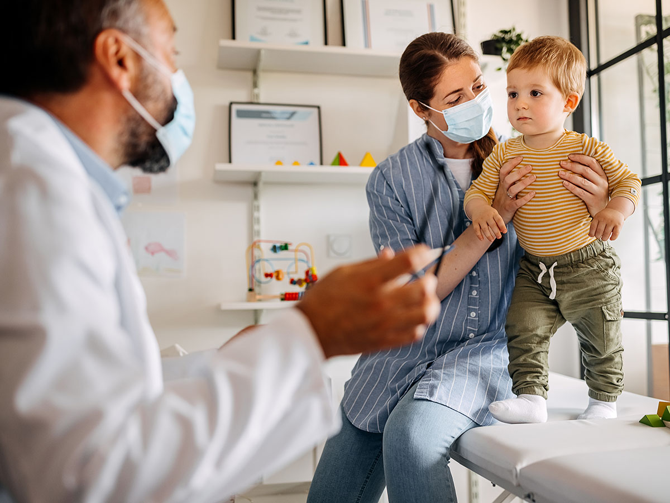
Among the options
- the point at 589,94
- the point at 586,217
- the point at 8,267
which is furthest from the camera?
the point at 589,94

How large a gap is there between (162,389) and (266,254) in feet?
5.99

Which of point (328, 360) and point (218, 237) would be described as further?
point (218, 237)

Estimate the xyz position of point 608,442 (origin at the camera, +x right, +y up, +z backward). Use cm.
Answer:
(52, -37, -106)

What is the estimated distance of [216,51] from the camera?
2.44 m

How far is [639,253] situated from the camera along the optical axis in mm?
2373

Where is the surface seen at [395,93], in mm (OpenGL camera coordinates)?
(279, 737, -2576)

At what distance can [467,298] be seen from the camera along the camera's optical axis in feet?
4.62

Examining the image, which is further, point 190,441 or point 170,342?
point 170,342

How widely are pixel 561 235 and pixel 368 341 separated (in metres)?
0.93

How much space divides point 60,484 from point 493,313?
44.9 inches

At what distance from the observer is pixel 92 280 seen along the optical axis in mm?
539

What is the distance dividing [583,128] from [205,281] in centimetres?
188

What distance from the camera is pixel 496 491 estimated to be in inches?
92.7

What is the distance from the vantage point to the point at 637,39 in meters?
2.33

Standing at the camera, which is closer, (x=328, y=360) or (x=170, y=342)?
(x=328, y=360)

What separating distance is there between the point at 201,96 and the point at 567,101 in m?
1.58

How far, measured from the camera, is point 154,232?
7.75 feet

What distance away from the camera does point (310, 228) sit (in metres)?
2.48

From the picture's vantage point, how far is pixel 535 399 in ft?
3.99

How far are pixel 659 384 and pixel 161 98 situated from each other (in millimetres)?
2327

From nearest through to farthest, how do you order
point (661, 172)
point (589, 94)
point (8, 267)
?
point (8, 267)
point (661, 172)
point (589, 94)

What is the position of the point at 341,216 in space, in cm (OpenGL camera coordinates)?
(3, 16, -251)
